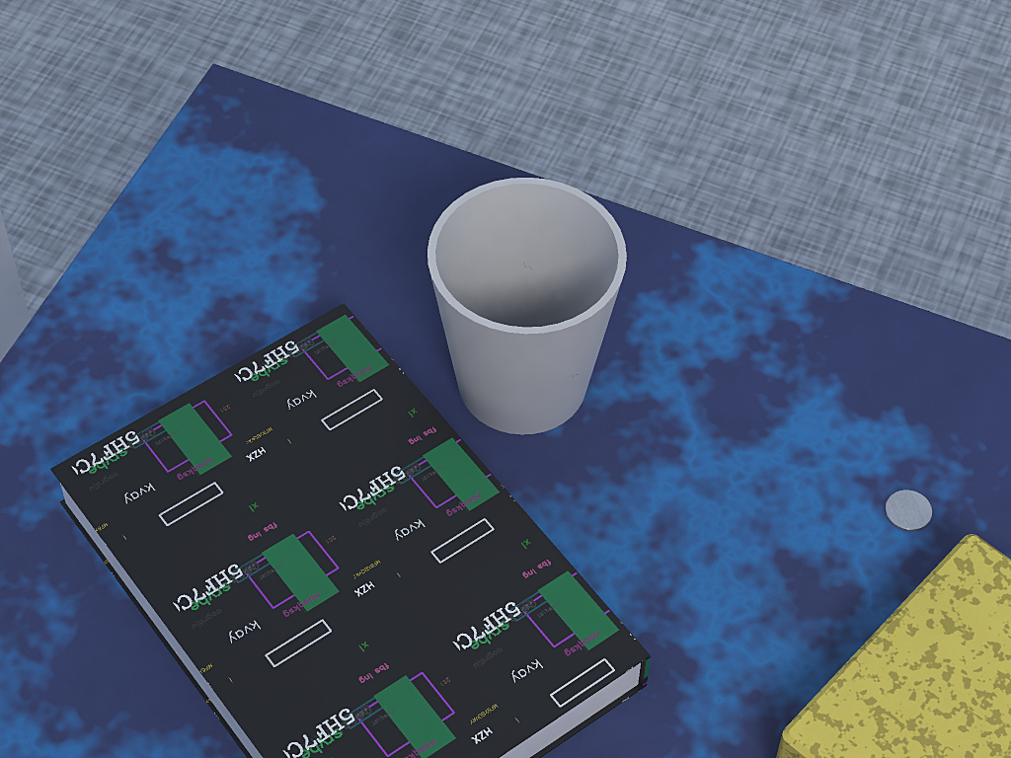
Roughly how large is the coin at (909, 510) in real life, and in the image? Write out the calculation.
True span ≈ 1.8 cm
Endpoints: (885, 510), (931, 510)
Apparent span = 931 - 885 = 46 px
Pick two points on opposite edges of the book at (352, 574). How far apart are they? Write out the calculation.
True span ≈ 13.4 cm
Endpoints: (197, 688), (491, 472)
Apparent span = sqrt((491 - 197)^2 + (688 - 472)^2) = 365 px
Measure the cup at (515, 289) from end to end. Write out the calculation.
True span ≈ 9.9 cm
Endpoints: (475, 416), (551, 180)
Apparent span = sqrt((551 - 475)^2 + (416 - 180)^2) = 248 px
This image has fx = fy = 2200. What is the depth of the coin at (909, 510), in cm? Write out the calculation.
Depth = focal length * true span / apparent span = 2200 * 1.8 / 46 = 86.1 cm
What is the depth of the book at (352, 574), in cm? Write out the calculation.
Depth = focal length * true span / apparent span = 2200 * 13.4 / 365 = 80.8 cm
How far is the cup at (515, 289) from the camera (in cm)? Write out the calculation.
Depth = focal length * true span / apparent span = 2200 * 9.9 / 248 = 87.8 cm
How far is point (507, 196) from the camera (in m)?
0.837
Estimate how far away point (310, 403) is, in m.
0.844
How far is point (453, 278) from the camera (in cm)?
84.5
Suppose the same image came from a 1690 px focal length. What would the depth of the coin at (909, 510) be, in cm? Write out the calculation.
Depth = focal length * true span / apparent span = 1690 * 1.8 / 46 = 66.1 cm
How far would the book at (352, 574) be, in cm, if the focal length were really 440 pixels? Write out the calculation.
Depth = focal length * true span / apparent span = 440 * 13.4 / 365 = 16.2 cm
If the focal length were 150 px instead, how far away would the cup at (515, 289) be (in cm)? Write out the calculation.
Depth = focal length * true span / apparent span = 150 * 9.9 / 248 = 6.0 cm
